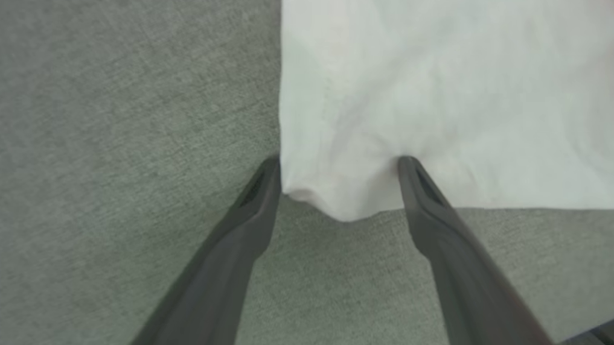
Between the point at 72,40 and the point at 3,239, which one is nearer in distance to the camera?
the point at 72,40

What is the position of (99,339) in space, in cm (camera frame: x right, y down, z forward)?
(-8.2, 6.6, 12.5)

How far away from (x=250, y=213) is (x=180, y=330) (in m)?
0.030

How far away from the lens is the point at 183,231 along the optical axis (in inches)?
4.12

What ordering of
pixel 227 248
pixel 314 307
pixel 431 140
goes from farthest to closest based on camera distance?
pixel 314 307 > pixel 431 140 > pixel 227 248

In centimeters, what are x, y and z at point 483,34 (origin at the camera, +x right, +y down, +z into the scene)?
(5.4, -4.3, 8.3)

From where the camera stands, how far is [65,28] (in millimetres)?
82

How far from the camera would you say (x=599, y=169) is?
0.318ft

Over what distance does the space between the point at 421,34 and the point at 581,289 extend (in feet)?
0.416

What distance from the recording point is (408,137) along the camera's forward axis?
0.095 m

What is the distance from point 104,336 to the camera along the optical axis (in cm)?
12.4

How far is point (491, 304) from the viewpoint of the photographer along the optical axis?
0.188 ft

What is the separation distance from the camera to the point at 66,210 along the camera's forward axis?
103 millimetres

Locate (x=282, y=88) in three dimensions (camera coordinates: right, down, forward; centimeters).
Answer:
(-0.7, -2.5, 8.6)

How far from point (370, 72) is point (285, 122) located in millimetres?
30

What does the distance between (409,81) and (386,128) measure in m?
0.016

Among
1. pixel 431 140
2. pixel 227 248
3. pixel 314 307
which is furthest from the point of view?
pixel 314 307

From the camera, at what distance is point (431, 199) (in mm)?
83

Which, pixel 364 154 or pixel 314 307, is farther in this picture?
pixel 314 307

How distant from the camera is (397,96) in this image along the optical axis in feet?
0.293

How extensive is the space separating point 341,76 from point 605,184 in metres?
0.105

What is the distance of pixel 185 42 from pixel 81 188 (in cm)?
6.0
